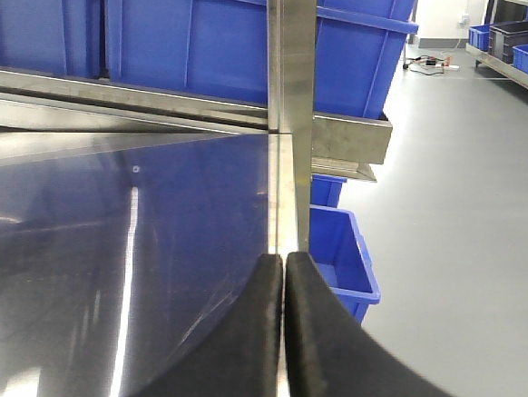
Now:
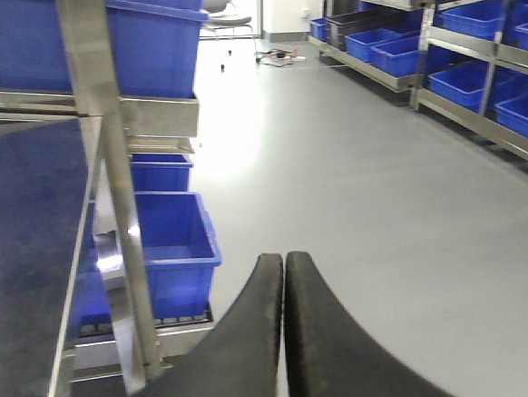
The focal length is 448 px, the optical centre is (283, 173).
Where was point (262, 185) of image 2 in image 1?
[406, 205]
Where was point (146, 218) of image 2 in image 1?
hidden
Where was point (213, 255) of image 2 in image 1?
[371, 290]
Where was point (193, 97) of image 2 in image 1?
[384, 119]
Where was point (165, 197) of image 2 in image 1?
[317, 212]
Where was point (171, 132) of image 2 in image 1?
[356, 156]
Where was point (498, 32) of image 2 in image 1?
out of view
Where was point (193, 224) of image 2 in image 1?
[342, 245]
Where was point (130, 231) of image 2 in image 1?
hidden
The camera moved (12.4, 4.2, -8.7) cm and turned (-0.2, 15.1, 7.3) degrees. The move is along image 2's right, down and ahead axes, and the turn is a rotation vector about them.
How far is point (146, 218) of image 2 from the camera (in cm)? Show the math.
In image 1: hidden, so can't triangulate
Depth by eye ~ 132.3 cm
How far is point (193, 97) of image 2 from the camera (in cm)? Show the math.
In image 1: (384, 119)
Lens distortion: small
Without the rotation = (384, 119) rotated by (0.2, -15.1, -7.3) degrees = (257, 114)
Disparity in x = 257 - 193 = 64 px
Pixels from centre = 257 - 283 = -26 px
Depth = (focal length * move right - pixels from centre * move ahead) / disparity = (448 * 12.4 - (-26) * (-8.7)) / 64 = (5555.2 - 226.2) / 64 = 5329 / 64 = 83.3 cm
